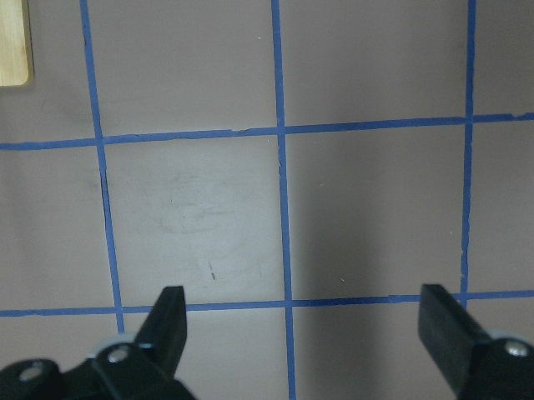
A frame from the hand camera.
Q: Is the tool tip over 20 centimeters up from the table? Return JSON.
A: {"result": true}
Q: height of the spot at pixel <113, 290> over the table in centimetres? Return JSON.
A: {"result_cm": 0.0}
